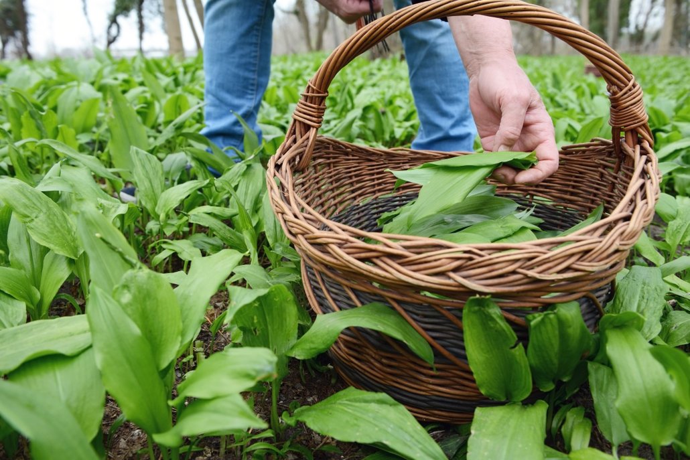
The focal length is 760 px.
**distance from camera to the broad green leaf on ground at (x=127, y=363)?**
Roughly 60.3 centimeters from the viewpoint.

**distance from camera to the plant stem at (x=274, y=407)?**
Roughly 73.0 centimeters from the viewpoint.

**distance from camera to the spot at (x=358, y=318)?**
Roughly 67.2 centimeters from the viewpoint.

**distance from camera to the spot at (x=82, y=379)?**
Roughly 62.4 centimeters from the viewpoint.

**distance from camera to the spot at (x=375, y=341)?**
Roughly 71.3 centimeters from the viewpoint.

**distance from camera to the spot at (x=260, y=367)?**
Roughly 58.7 centimeters from the viewpoint.

